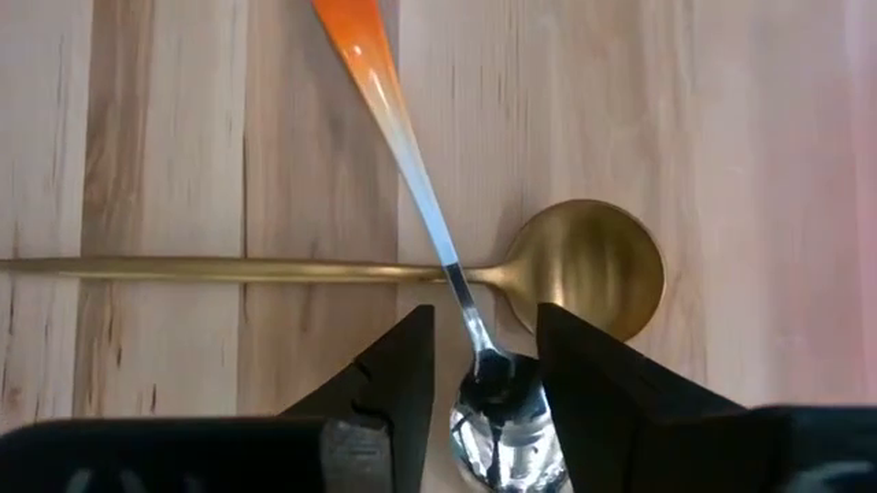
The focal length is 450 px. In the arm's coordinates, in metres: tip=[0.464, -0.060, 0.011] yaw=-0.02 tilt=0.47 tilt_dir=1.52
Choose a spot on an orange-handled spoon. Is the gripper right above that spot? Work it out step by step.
Orange-handled spoon: pixel (410, 173)
Spot straight below the gripper: (486, 320)
Offset right in the picture: about -0.021 m
Offset up in the picture: about 0.041 m
Picture right, in the arm's axes = (cos(yaw), sin(yaw)) = (cos(-0.02), sin(-0.02)) = (1.000, -0.020)
Picture up, in the arm's axes = (-sin(yaw), cos(yaw)) = (0.020, 1.000)
Move = offset right * picture right + offset up * picture up = -0.021 * (1.000, -0.020) + 0.041 * (0.020, 1.000) = (-0.020, 0.041) m
New position = tip + move = (0.464, -0.060) + (-0.020, 0.041) = (0.444, -0.019) m
Length of the move = sqrt((-0.020)^2 + 0.041^2) = 0.046 m
Lined up (within 0.02 m)? 0.046 >= 0.02, so no
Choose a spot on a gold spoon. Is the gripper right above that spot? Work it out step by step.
Gold spoon: pixel (583, 267)
Spot straight below the gripper: (486, 320)
Offset right in the picture: about 0.025 m
Offset up in the picture: about 0.013 m
Picture right, in the arm's axes = (cos(yaw), sin(yaw)) = (cos(-0.02), sin(-0.02)) = (1.000, -0.020)
Picture up, in the arm's axes = (-sin(yaw), cos(yaw)) = (0.020, 1.000)
Move = offset right * picture right + offset up * picture up = 0.025 * (1.000, -0.020) + 0.013 * (0.020, 1.000) = (0.025, 0.012) m
New position = tip + move = (0.464, -0.060) + (0.025, 0.012) = (0.489, -0.048) m
Length of the move = sqrt(0.025^2 + 0.012^2) = 0.028 m
Lined up (within 0.02 m)? 0.028 >= 0.02, so no
